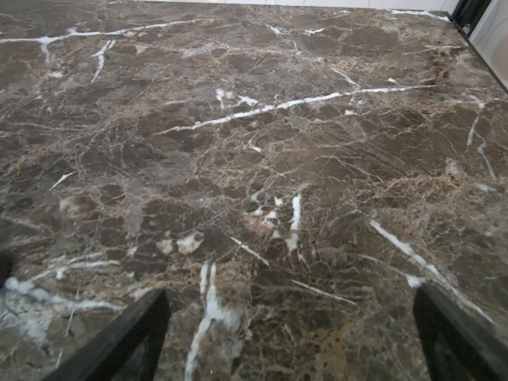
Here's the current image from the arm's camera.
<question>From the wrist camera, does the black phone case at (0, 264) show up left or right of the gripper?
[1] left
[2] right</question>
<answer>1</answer>
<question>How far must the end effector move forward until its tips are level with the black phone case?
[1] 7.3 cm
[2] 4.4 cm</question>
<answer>2</answer>
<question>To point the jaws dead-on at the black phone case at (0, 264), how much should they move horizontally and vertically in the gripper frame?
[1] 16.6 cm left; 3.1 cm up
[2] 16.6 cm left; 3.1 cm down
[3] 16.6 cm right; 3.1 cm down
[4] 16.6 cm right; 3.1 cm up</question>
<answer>2</answer>
